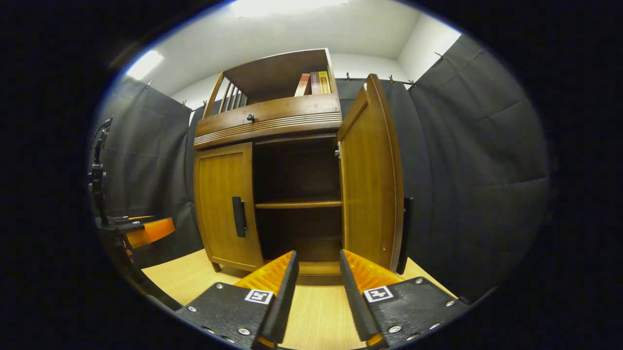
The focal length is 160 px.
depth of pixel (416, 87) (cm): 85.2
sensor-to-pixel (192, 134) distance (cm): 103.9
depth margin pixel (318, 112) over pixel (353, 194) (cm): 12.7
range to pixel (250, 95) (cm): 91.4
